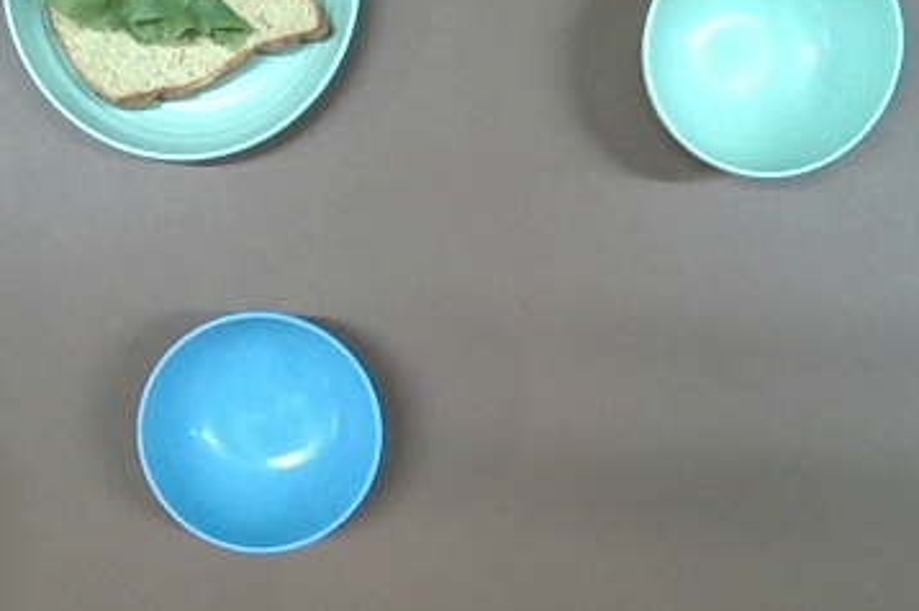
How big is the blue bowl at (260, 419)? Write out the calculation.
True size ~ 13.5 cm
Opposite edges: (137, 431), (381, 431)
Apparent size = 381 - 137 = 244 px
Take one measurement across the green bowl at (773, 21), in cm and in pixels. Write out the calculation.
True size ~ 13.2 cm
Opposite edges: (643, 44), (902, 44)
Apparent size = 902 - 643 = 259 px
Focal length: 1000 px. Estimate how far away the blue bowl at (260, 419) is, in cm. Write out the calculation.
Depth = focal length * true size / apparent size = 1000 * 13.5 / 244 = 55.3 cm
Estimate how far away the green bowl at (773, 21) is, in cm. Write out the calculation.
Depth = focal length * true size / apparent size = 1000 * 13.2 / 259 = 51.0 cm
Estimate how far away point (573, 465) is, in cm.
59.5
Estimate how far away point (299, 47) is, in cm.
56.3
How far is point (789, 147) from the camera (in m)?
0.543
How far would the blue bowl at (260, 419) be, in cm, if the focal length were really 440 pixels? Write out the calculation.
Depth = focal length * true size / apparent size = 440 * 13.5 / 244 = 24.3 cm
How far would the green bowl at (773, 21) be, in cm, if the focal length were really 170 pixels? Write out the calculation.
Depth = focal length * true size / apparent size = 170 * 13.2 / 259 = 8.7 cm
